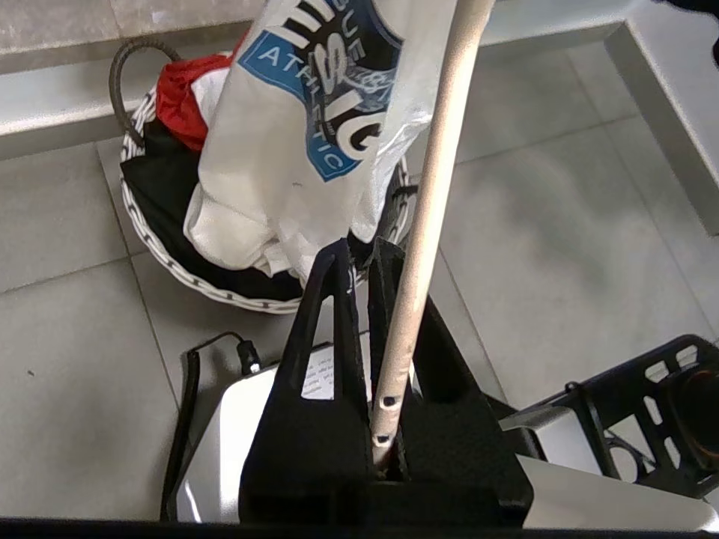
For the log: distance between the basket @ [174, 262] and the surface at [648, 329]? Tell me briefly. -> Estimated: 1.131 meters.
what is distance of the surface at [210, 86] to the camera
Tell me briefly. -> About 0.577 meters from the camera.
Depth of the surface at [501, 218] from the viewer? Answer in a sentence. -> It's roughly 1.177 meters from the lens.
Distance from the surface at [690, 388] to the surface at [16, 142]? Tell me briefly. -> Estimated: 1.057 meters.
